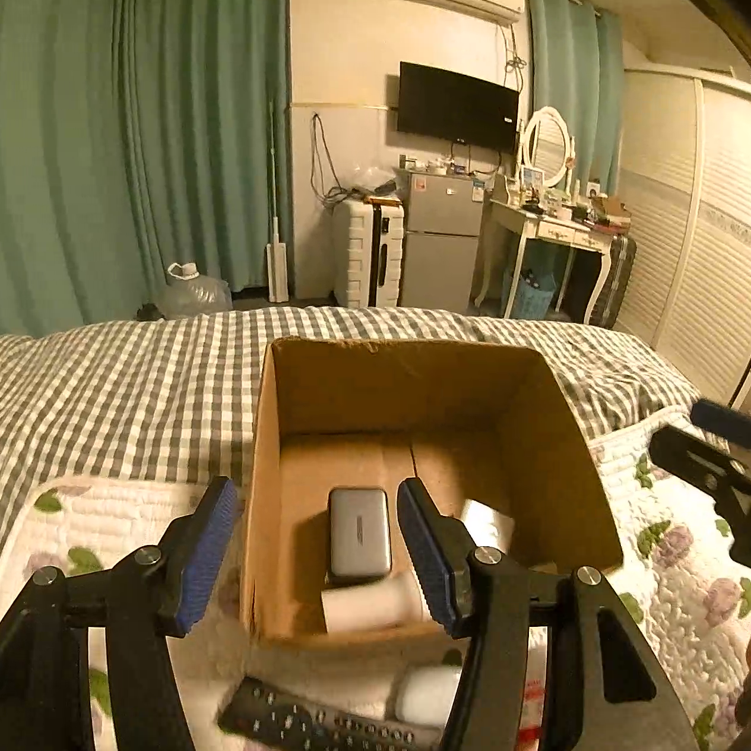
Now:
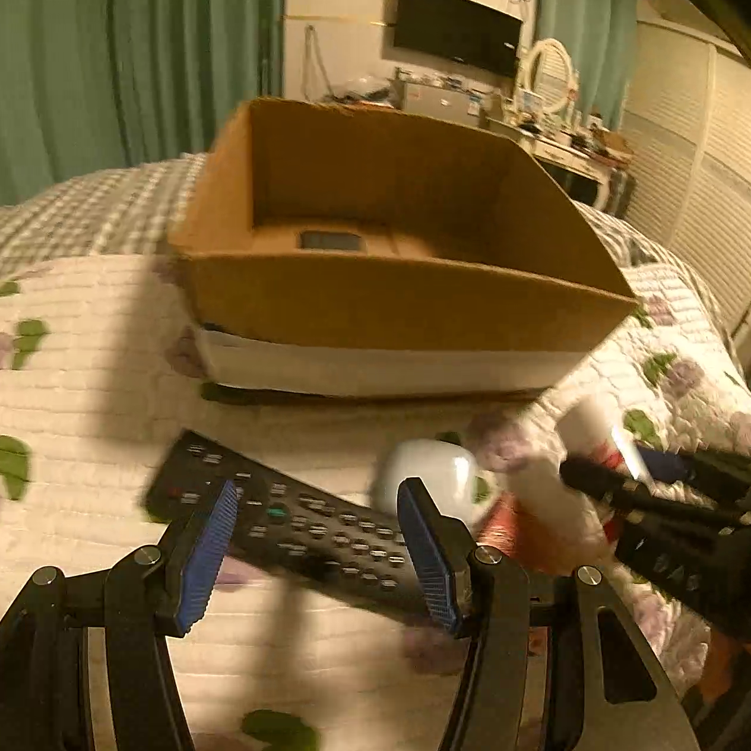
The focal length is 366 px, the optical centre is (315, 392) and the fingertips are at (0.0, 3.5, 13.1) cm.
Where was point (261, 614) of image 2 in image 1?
out of view
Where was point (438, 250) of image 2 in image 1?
[455, 462]
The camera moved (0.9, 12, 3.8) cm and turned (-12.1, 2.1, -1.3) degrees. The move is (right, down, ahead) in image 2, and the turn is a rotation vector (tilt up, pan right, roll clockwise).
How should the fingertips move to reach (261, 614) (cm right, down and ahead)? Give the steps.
In image 1: out of view, so can't triangulate
Estimated depth ≈ 13.9 cm
Right of the camera ≈ -2.4 cm
Down from the camera ≈ 9.8 cm
From the fingertips = (right, down, depth) - fingertips = (-2.4, 9.8, 13.9) - (0.0, 3.5, 13.1) = (-2.4, 6.3, 0.8) cm
Between the fingers? no
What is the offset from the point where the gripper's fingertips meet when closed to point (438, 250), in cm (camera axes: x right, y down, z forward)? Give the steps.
In image 1: (455, 462)
Lens distortion: too large to triangulate
Estimated depth ≈ 28.2 cm
Right of the camera ≈ 10.5 cm
Down from the camera ≈ -12.1 cm
From the fingertips = (right, down, depth) - fingertips = (10.5, -12.1, 28.2) - (0.0, 3.5, 13.1) = (10.5, -15.6, 15.1) cm
Between the fingers? no
